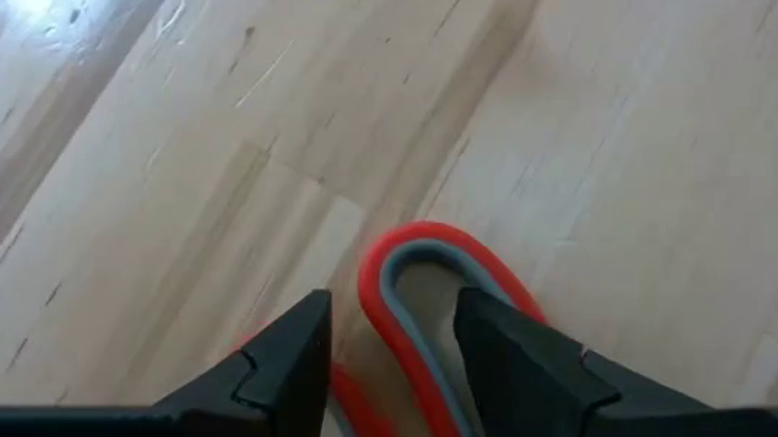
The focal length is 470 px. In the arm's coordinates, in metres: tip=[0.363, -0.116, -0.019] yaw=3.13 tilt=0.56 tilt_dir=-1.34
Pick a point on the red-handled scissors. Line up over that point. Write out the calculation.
Red-handled scissors: at (434, 281)
Spot straight below the gripper: (405, 314)
Error right in the picture ~ 0.007 m
Error up in the picture ~ 0.007 m
Picture right, in the arm's axes = (cos(yaw), sin(yaw)) = (cos(3.13), sin(3.13)) = (-1.000, 0.012)
Picture up, in the arm's axes = (-sin(yaw), cos(yaw)) = (-0.012, -1.000)
Move = error right * picture right + error up * picture up = 0.007 * (-1.000, 0.012) + 0.007 * (-0.012, -1.000) = (-0.007, -0.007) m
Goal = tip + move = (0.363, -0.116) + (-0.007, -0.007) = (0.356, -0.123) m
Distance to move = sqrt((-0.007)**2 + (-0.007)**2) = 0.010 m
Lined up to begin with (within 0.02 m)? 0.010 < 0.02, so yes
